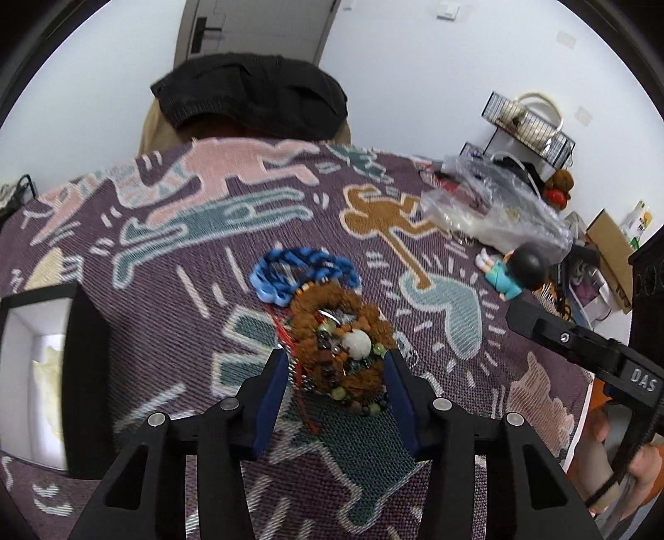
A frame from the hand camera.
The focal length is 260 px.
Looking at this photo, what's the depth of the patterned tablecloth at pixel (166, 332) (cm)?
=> 15.7 centimeters.
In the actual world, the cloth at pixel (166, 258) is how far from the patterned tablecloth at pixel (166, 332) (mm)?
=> 77 millimeters.
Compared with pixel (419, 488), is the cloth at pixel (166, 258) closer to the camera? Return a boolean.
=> False
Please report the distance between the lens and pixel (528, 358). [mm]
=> 237 millimeters.
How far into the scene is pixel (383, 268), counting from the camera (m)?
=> 0.261 meters.
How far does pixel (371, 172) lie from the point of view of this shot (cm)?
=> 40.2 centimeters.
